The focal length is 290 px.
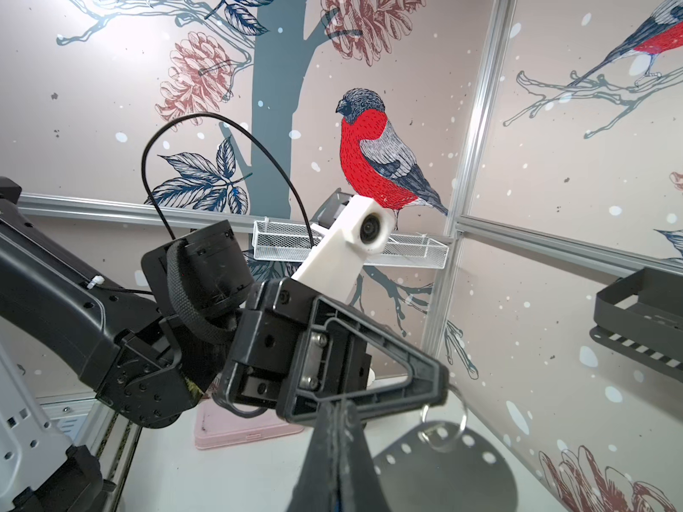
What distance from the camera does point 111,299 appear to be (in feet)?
0.750

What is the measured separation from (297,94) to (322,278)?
1.704ft

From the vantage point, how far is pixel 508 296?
68.1cm

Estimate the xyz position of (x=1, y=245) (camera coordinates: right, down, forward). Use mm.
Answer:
(-251, -7, 208)

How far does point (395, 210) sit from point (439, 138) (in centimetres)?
20.5

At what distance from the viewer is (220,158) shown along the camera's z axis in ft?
1.873

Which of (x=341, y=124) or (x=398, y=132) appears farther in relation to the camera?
(x=398, y=132)

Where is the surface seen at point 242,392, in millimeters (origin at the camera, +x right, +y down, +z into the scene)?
(-52, 68, 152)

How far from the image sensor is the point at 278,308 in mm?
155

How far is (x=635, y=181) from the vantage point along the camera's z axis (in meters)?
0.481

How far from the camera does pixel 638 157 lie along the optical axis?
0.478 m

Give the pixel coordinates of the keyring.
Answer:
[464,420]

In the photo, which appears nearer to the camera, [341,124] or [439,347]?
[341,124]

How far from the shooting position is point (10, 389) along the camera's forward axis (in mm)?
278

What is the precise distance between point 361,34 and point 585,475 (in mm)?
906

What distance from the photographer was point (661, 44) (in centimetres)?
45.7

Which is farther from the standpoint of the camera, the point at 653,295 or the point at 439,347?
the point at 439,347

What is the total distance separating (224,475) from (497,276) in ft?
2.241
